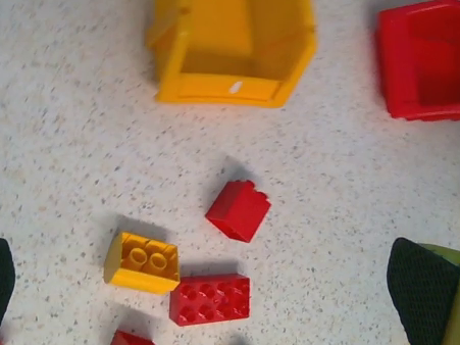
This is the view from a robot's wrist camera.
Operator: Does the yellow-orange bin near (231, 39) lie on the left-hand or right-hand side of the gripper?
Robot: right
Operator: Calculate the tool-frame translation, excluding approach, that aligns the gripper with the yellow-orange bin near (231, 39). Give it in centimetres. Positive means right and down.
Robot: (2.6, 3.3)
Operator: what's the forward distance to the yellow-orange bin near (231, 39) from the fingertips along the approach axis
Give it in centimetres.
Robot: 29.8
